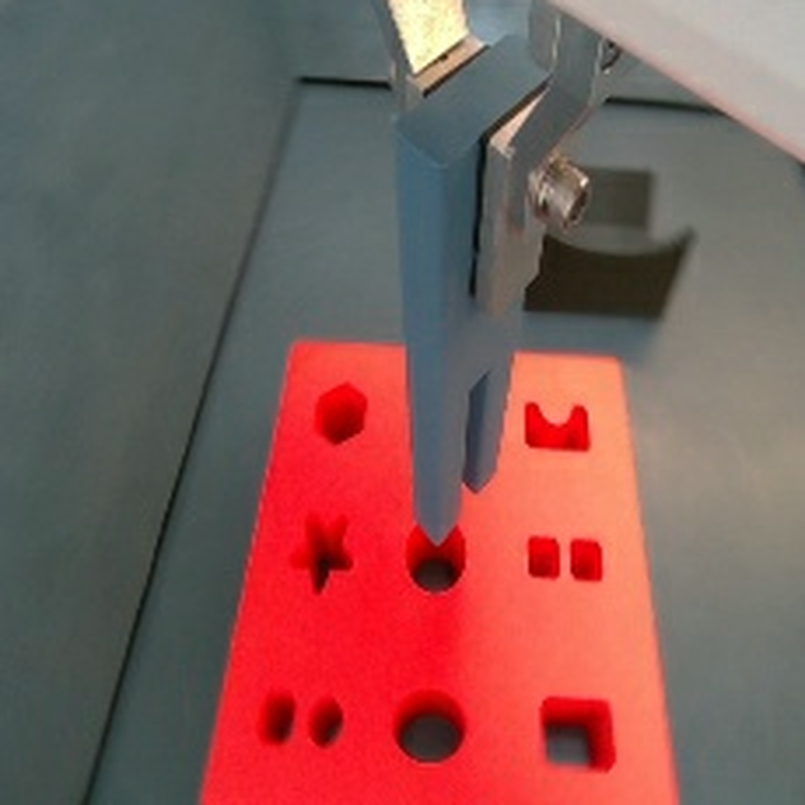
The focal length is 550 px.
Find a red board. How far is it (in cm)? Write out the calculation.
Position in the image: (540, 649)
Edge pixels: (246, 574), (645, 574)
Size in the image = 645 − 246 = 399 px
True size ≈ 22.9 cm
Depth = focal length × true size / size in the image = 550 × 22.9 / 399 = 31.6 cm
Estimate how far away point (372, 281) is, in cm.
48.1
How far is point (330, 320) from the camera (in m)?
0.461
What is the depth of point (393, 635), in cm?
29.8
